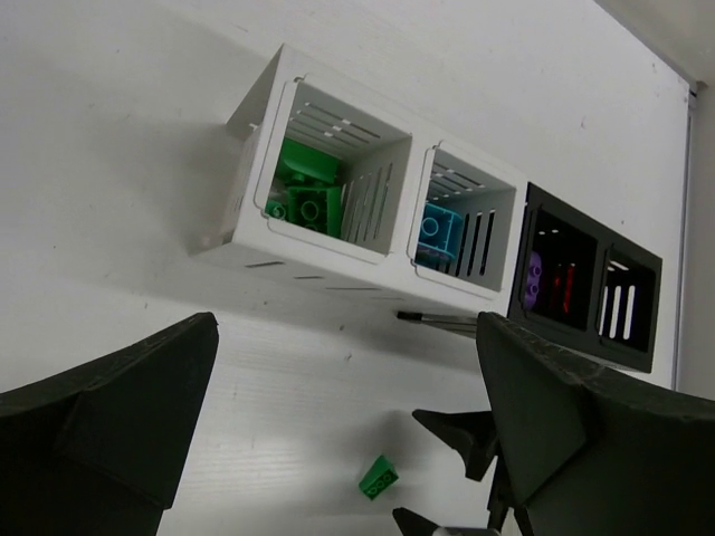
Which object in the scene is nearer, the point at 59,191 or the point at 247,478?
the point at 59,191

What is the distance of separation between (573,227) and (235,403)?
29.0 cm

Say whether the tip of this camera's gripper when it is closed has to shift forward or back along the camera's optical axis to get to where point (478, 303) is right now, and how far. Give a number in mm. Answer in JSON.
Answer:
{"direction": "forward", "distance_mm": 132}

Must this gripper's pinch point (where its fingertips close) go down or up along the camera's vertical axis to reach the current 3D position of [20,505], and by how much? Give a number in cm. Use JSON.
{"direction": "down", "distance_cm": 2.0}

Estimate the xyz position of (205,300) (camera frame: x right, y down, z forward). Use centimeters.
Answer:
(-11.4, 2.0, 32.1)

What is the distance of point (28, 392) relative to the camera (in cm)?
8.3

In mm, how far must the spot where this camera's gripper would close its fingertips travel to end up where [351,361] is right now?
237

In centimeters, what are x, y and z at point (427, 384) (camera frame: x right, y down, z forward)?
(6.4, 10.6, 41.9)

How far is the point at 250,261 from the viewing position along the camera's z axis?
0.863ft

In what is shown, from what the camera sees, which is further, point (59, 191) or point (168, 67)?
point (168, 67)

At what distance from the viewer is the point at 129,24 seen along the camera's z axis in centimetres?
30.2

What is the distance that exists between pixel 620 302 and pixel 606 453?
1.297ft

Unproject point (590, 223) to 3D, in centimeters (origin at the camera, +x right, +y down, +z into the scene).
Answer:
(18.1, -4.0, 34.3)

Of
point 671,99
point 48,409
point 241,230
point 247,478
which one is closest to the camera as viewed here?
point 48,409

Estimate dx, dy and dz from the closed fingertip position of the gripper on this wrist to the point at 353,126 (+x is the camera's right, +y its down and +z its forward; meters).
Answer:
(0.002, -0.105, 0.112)

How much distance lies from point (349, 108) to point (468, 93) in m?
0.271

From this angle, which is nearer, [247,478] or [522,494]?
[522,494]

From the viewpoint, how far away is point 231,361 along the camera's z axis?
0.328 m

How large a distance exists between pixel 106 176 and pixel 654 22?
77.6 cm

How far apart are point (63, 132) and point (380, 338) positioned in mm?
283

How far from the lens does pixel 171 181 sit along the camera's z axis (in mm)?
312

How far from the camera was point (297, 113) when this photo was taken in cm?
25.8

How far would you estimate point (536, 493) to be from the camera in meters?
0.101

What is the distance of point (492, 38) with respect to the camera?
0.482m

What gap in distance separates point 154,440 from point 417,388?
32.9 cm

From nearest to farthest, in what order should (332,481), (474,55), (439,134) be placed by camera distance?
(439,134) → (332,481) → (474,55)

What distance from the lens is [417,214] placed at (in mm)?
257
